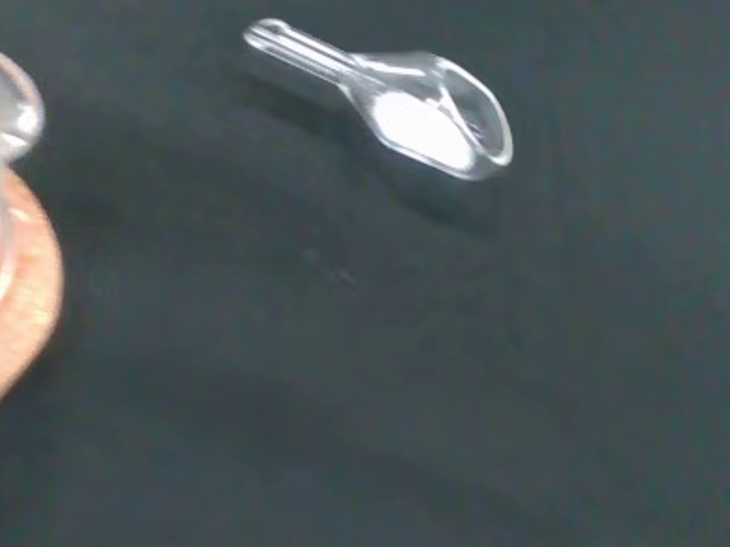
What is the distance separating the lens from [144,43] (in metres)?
0.368

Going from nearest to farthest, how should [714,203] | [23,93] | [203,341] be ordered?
1. [23,93]
2. [203,341]
3. [714,203]

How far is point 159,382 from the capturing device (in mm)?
314

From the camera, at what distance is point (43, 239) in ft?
0.909

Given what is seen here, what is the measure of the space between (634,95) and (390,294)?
0.635ft

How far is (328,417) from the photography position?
0.342 meters

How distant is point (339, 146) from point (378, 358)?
80mm

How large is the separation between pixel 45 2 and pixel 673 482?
27.1 cm

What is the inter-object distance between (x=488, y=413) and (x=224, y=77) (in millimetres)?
143

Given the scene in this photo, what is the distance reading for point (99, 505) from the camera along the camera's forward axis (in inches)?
11.36

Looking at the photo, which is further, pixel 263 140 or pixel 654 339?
pixel 654 339

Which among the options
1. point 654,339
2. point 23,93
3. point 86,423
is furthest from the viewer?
point 654,339

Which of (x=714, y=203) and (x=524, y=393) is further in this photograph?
(x=714, y=203)

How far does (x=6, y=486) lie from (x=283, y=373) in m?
0.093

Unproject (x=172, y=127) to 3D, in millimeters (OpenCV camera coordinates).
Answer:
(-61, -46, 359)

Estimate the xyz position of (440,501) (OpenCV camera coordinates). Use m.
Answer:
(0.023, 0.071, 0.352)

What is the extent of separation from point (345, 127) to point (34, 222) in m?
0.152

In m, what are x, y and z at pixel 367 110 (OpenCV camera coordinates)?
(0.001, -0.058, 0.406)

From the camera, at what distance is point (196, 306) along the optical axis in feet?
1.093

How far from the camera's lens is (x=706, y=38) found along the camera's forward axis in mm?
572

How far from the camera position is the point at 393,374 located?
36.4 cm

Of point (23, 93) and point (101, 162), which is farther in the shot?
point (101, 162)

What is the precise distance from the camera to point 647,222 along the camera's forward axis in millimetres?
478
